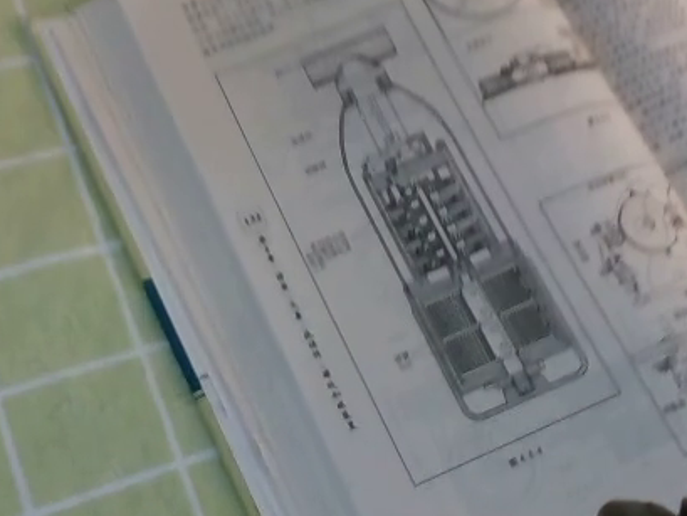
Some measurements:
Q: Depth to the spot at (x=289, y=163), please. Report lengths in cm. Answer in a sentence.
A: The distance between the lens and the spot at (x=289, y=163) is 37.8 cm.
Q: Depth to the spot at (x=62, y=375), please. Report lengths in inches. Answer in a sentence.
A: Along the camera's viewing axis, the spot at (x=62, y=375) is 13.1 in out.
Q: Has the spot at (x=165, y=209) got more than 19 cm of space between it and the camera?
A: Yes
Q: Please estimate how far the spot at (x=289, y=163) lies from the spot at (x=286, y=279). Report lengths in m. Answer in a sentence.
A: The distance of the spot at (x=289, y=163) from the spot at (x=286, y=279) is about 0.047 m.
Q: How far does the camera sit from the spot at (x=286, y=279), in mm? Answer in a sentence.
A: From the lens, the spot at (x=286, y=279) is about 359 mm away.
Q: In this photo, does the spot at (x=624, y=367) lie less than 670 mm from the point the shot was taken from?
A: Yes
